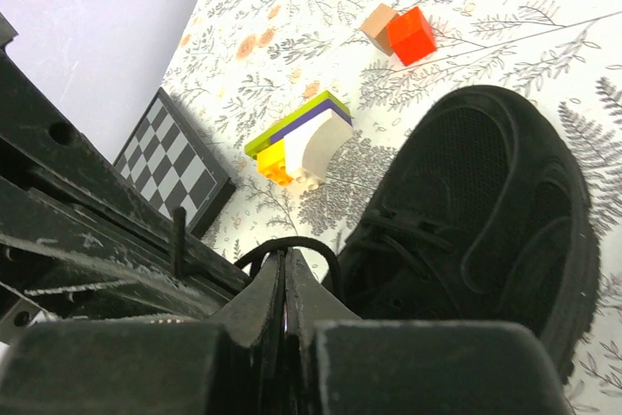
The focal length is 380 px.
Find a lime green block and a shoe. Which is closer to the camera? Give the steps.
Lime green block: pixel (260, 143), depth ~ 33.2 cm
Shoe: pixel (471, 248), depth ~ 14.8 cm
Comparison: 14.8 < 33.2
Closer to the camera: shoe
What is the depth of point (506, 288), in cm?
14.5
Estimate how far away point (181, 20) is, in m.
0.75
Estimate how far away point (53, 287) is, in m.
0.13
